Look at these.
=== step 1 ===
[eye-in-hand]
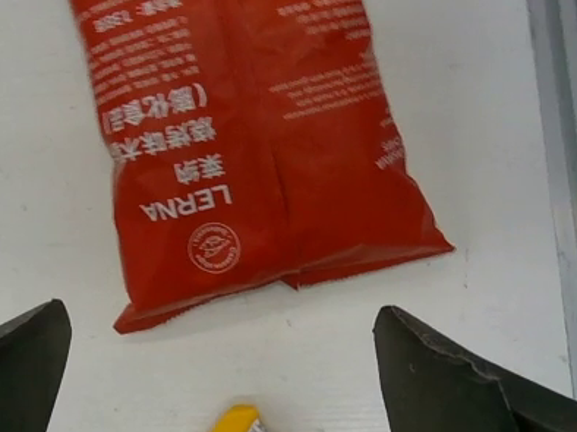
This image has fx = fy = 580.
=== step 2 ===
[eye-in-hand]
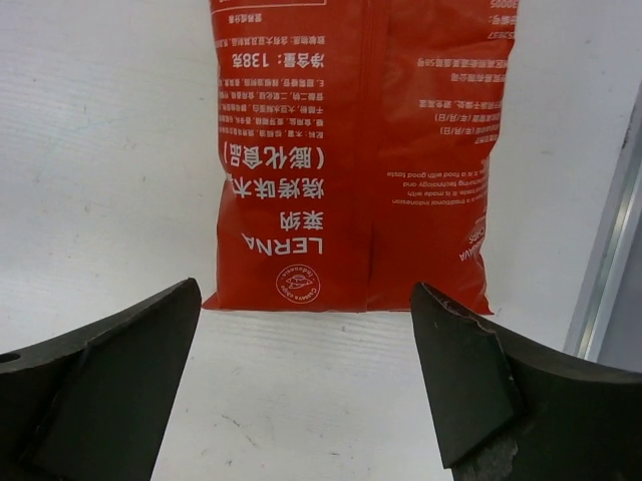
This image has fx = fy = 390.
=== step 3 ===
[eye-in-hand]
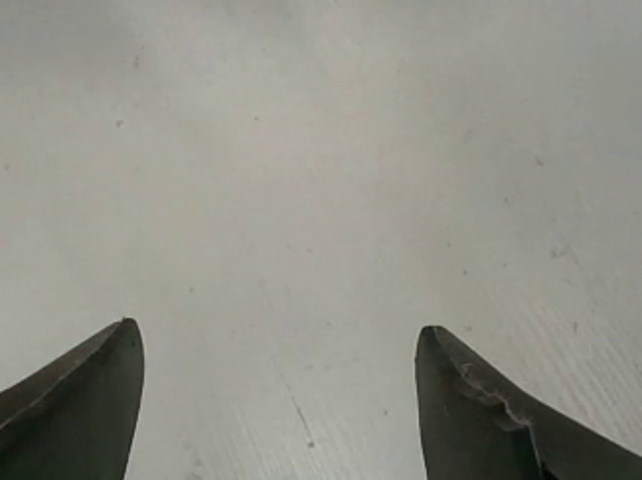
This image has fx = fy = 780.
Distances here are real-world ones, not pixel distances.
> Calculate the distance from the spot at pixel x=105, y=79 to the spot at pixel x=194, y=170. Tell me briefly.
It's about 7.3 cm.
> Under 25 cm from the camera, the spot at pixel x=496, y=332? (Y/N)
N
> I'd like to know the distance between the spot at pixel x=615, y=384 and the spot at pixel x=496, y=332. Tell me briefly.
5.0 cm
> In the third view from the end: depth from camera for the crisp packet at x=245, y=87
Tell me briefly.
26.9 cm.
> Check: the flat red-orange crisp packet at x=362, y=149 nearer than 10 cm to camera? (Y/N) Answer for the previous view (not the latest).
N
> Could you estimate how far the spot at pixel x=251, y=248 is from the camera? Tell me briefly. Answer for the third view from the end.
Depth: 28.6 cm.
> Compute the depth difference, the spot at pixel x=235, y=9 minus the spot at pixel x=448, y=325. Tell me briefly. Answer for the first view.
-7.5 cm, approximately.
